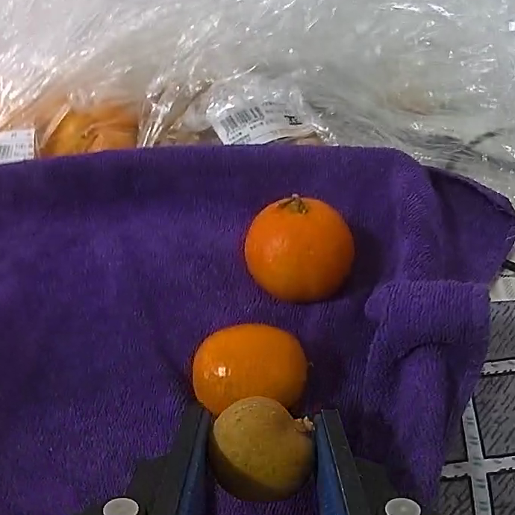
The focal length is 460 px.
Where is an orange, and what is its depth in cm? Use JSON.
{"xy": [251, 369], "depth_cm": 13.8}
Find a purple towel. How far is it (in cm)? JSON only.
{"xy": [74, 276], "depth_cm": 21.1}
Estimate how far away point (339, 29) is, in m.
0.239
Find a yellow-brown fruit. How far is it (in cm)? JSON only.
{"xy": [264, 449], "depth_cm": 10.4}
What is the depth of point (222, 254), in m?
0.207
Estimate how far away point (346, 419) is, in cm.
14.4
